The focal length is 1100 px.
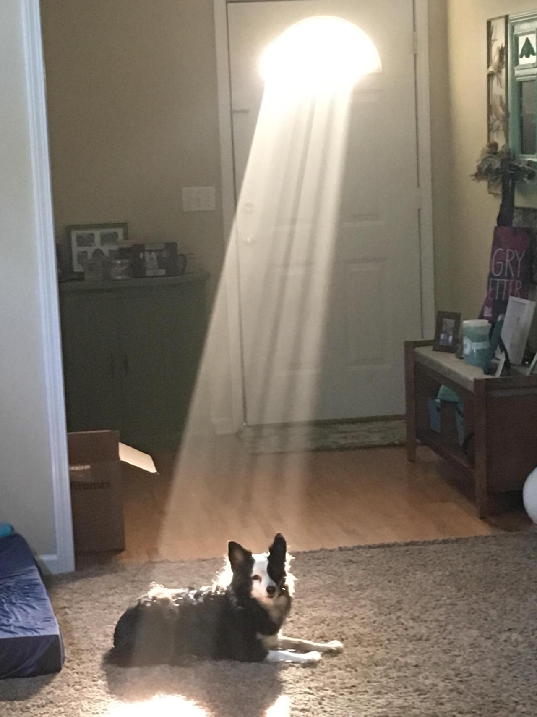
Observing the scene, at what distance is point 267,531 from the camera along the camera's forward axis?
4148mm

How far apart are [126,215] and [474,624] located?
305 centimetres

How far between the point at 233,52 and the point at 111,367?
1.67 metres

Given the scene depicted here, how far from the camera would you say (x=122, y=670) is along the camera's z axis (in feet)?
9.81

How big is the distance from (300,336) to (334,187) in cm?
78

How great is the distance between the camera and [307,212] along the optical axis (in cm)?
559

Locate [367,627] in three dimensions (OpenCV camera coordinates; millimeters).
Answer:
(290, 786, 3209)

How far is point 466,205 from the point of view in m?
5.44

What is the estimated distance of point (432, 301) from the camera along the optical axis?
18.9 feet

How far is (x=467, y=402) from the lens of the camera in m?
4.47

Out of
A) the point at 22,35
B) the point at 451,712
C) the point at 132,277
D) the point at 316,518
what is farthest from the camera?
the point at 132,277

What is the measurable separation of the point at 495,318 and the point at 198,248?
1679mm

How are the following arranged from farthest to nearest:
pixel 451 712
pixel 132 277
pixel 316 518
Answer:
pixel 132 277
pixel 316 518
pixel 451 712

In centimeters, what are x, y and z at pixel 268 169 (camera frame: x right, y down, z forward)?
(0, -95, 552)

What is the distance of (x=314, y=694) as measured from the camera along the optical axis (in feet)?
9.23

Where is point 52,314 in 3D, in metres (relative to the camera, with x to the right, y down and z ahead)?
(-0.72, -0.15, 3.66)

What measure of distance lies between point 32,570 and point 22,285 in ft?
3.04

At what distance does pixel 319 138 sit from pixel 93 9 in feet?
4.15

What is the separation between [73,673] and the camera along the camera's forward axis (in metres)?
2.98

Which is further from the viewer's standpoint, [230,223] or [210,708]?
[230,223]

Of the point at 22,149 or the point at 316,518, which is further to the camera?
the point at 316,518

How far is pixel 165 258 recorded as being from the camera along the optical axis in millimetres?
5340

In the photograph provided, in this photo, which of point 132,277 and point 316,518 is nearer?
point 316,518
